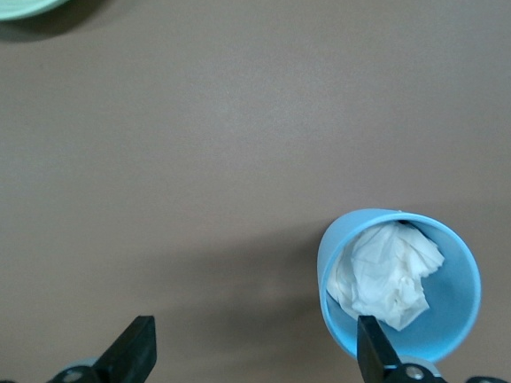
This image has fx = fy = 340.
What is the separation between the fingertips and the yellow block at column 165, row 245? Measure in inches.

No yellow block in view, so I can't say.

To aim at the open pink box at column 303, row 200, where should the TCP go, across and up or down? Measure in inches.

I don't see the open pink box anywhere in the frame.

